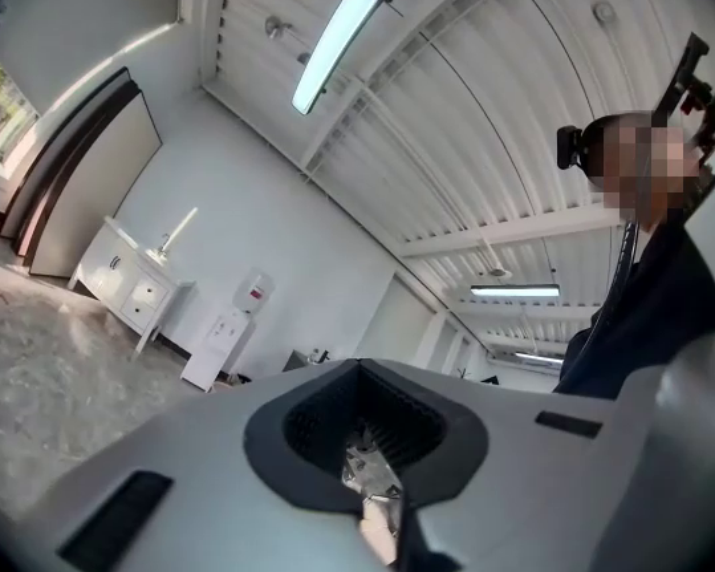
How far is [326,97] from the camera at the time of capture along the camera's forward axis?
4.961 ft

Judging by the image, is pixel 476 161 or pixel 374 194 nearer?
pixel 476 161

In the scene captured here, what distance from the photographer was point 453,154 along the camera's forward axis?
1.530 m

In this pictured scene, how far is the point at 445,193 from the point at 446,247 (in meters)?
0.780

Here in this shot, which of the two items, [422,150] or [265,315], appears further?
[265,315]

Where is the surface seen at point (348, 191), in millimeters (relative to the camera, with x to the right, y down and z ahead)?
(-140, -1387, 2758)

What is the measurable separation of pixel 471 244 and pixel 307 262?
6.999 feet

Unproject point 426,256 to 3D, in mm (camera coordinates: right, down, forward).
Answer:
(1107, -457, 3094)

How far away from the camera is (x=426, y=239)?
2.890 meters

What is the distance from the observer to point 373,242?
10.738 ft

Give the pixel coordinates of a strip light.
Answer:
(334,41)

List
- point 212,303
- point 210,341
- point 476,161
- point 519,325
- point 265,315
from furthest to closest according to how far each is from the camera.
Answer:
point 519,325 > point 265,315 > point 212,303 > point 210,341 > point 476,161

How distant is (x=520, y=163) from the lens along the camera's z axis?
1.246 metres

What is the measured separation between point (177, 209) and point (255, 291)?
1422 mm

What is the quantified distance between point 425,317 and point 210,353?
3.805 m

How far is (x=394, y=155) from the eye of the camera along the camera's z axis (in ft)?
6.106

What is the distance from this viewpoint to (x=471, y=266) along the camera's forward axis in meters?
2.932

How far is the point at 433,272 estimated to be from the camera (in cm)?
370.0
